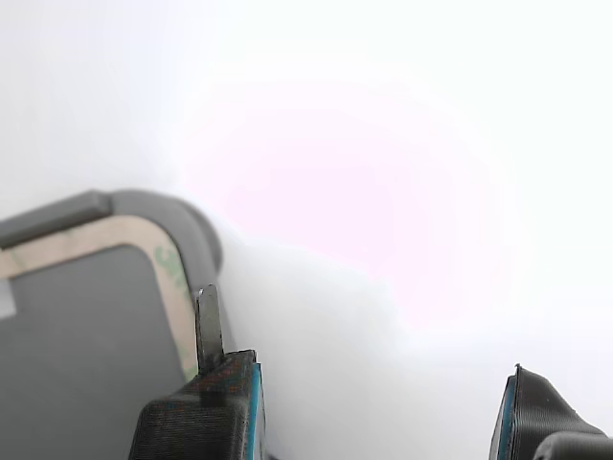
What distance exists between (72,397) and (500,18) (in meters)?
0.27

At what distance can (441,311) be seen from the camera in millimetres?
304

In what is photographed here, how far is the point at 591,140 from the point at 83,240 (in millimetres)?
243

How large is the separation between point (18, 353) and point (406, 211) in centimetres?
18.6

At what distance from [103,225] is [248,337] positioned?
91 millimetres

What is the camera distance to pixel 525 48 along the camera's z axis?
0.30m

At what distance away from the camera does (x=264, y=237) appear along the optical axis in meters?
0.30

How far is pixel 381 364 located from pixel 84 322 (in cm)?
13.7

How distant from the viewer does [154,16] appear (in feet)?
0.94

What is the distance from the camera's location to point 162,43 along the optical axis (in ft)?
0.95

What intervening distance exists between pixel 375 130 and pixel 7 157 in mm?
179

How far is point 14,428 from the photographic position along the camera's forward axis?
0.25 metres

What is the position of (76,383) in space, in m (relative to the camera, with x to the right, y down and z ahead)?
(-0.100, 0.057, 0.251)

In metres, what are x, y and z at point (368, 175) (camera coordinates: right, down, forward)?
(0.023, -0.031, 0.299)

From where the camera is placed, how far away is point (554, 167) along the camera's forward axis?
0.994 feet

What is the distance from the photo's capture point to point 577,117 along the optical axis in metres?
0.30

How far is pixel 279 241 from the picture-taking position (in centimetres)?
29.9

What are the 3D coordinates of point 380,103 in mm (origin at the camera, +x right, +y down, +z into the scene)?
(29, -65, 297)
